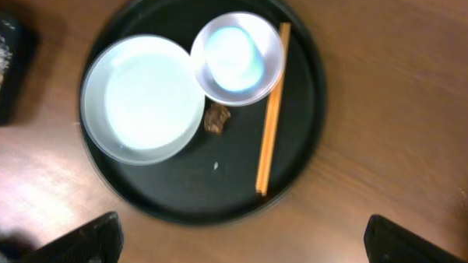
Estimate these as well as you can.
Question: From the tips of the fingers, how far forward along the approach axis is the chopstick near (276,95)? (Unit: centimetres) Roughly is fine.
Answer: 28 centimetres more.

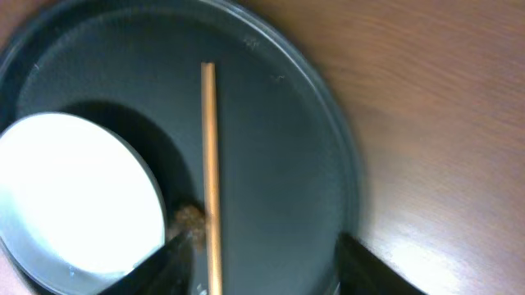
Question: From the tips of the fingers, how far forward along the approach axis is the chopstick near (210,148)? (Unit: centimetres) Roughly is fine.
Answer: 13 centimetres more.

